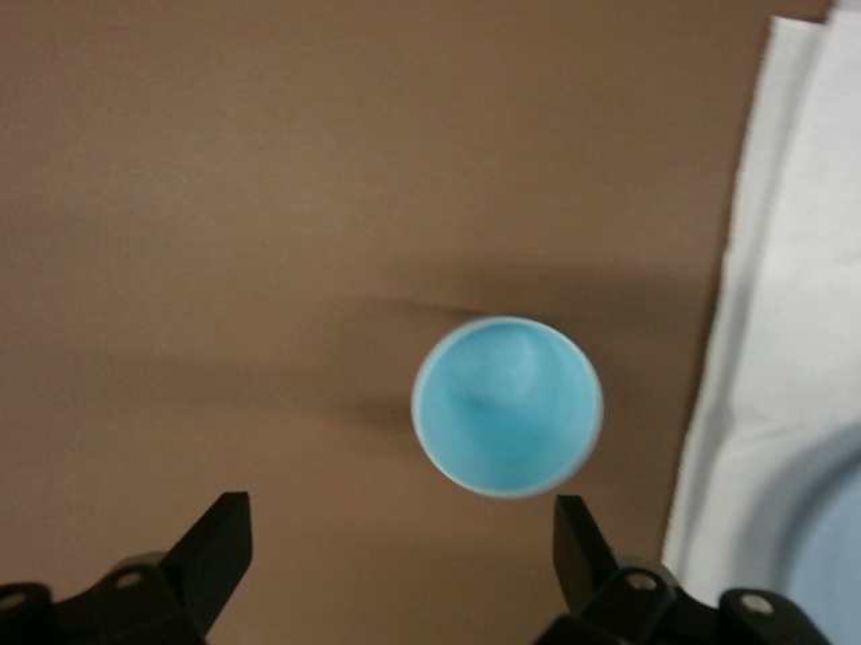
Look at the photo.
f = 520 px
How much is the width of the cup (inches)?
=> 3.3 inches
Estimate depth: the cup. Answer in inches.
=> 11.6 inches
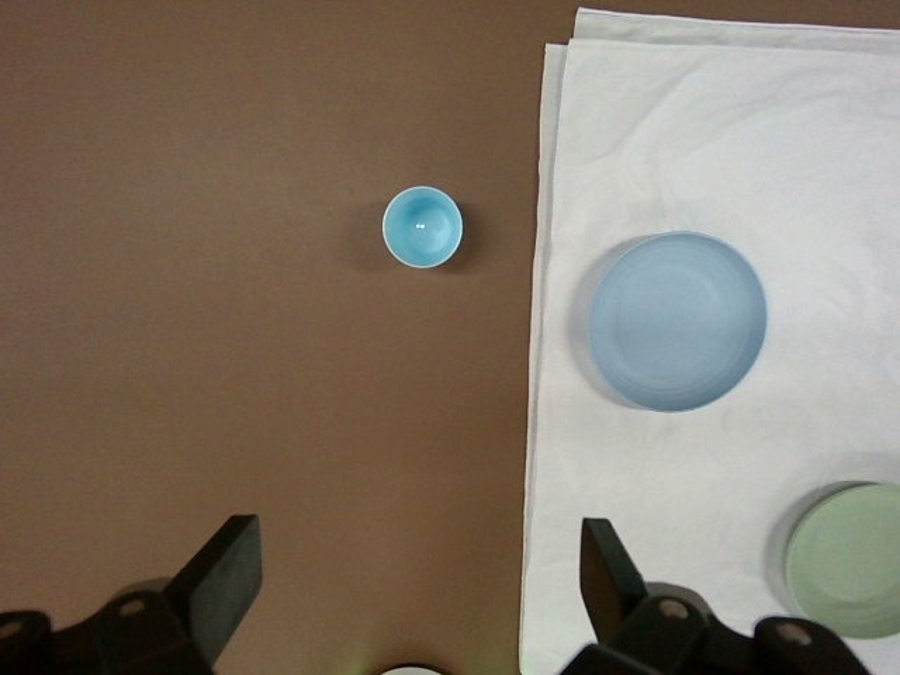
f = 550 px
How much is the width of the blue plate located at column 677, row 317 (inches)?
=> 7.7 inches
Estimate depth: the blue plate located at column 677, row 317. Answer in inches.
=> 23.9 inches
